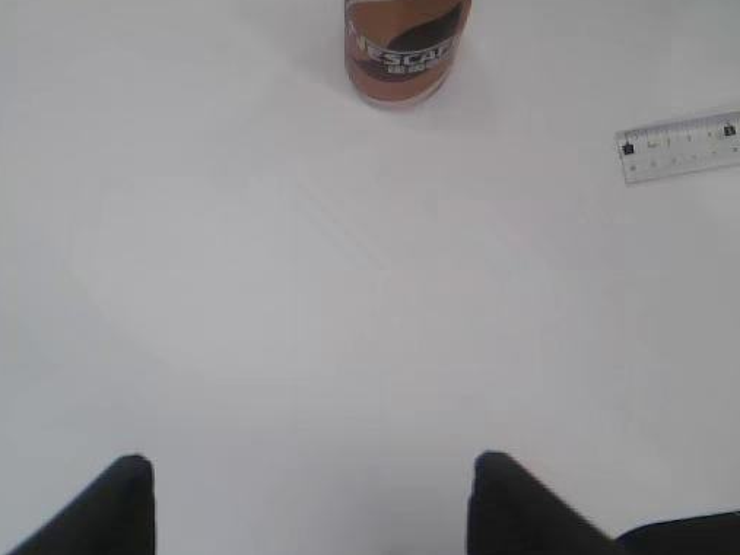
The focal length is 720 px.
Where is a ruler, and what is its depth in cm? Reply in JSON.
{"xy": [672, 149], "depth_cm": 38.0}
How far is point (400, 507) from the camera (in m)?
0.375
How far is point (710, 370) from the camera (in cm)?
36.9
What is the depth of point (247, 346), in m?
0.388
